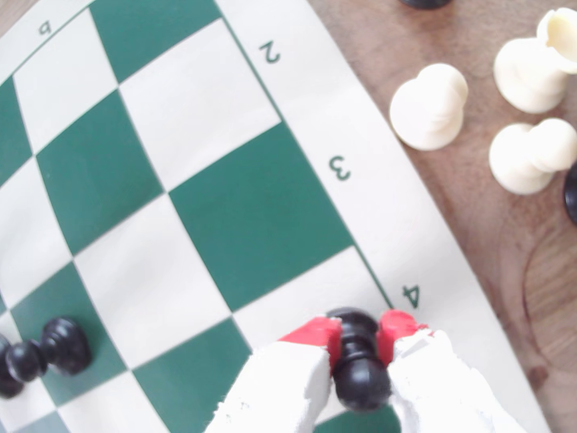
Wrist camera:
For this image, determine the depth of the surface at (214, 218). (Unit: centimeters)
12.9 centimeters
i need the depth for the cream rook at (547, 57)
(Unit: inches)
3.6 inches
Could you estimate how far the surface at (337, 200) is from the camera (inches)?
4.9 inches
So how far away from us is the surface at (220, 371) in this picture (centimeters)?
12.7 centimeters
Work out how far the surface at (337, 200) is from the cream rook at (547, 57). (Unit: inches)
2.5 inches
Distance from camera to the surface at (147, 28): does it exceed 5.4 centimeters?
yes
